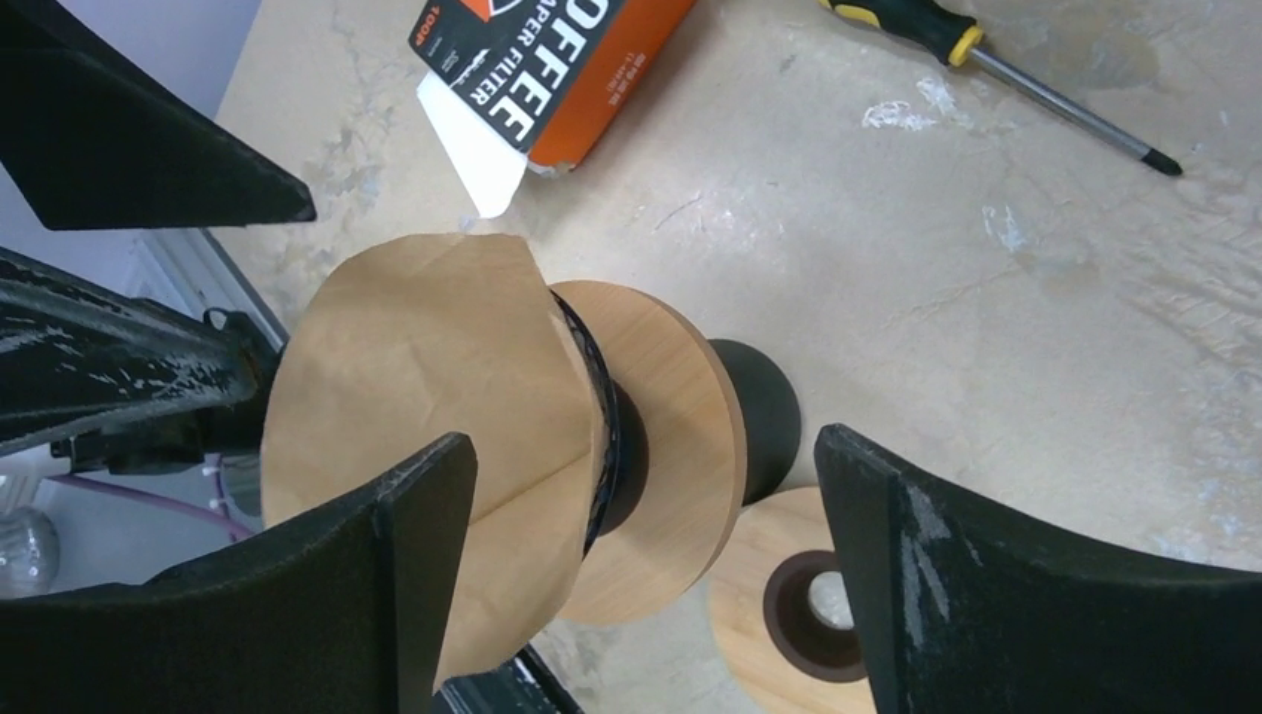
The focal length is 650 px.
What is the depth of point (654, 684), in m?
0.38
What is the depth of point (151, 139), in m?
0.17
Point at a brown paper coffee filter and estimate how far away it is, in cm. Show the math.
Position in the image: (432, 350)
Opposite edges: (311, 302), (581, 559)
Size in the image = √((581 − 311)² + (559 − 302)²) = 373 px
Actual size ≈ 10.1 cm
Distance from the camera = focal length × actual size ÷ size in the image = 650 × 10.1 ÷ 373 = 17.6 cm
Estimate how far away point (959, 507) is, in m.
0.09
